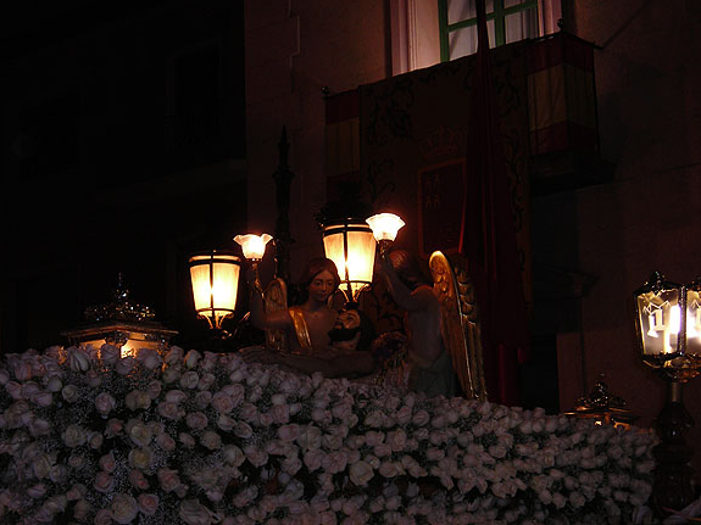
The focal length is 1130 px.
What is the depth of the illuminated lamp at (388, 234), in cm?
733.6
